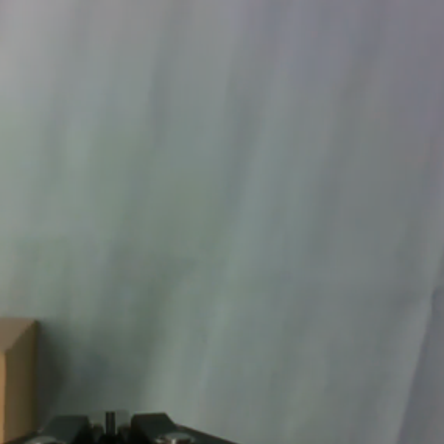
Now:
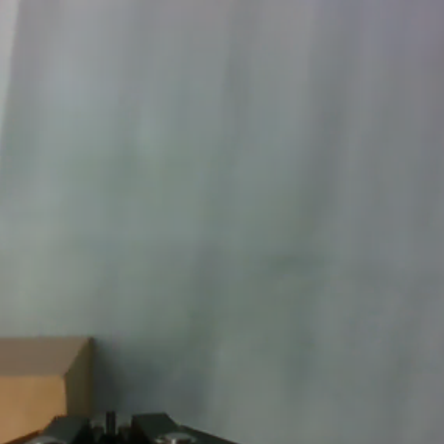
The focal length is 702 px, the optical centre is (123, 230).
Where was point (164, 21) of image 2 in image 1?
[90, 37]
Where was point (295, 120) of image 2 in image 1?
[202, 137]
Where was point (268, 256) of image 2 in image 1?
[170, 258]
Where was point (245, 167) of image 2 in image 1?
[154, 176]
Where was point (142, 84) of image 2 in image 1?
[66, 93]
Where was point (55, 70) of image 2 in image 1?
out of view
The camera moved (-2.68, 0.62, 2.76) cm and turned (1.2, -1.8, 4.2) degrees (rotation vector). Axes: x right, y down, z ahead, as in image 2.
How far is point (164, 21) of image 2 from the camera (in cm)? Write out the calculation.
In image 1: (90, 37)
Lens distortion: small
Without the rotation = (90, 37) rotated by (-1.2, 1.8, -4.2) degrees = (99, 55)
Parallax in x = 99 − 164 = -65 px
Pixels from centre = 99 − 123 = -24 px
Depth = (focal length × move right − pixels from centre × move ahead) / parallax = (702 × (-2.68) − (-24) × 2.76) / (-65) = (-1881.36 − (-66.24)) / (-65) = -1815.12 / (-65) = 27.9 cm
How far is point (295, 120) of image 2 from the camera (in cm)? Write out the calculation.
In image 1: (202, 137)
Lens distortion: small
Without the rotation = (202, 137) rotated by (-1.2, 1.8, -4.2) degrees = (218, 145)
Parallax in x = 218 − 295 = -77 px
Pixels from centre = 218 − 123 = 95 px
Depth = (focal length × move right − pixels from centre × move ahead) / parallax = (702 × (-2.68) − 95 × 2.76) / (-77) = (-1881.36 − 262.2) / (-77) = -2143.56 / (-77) = 27.8 cm
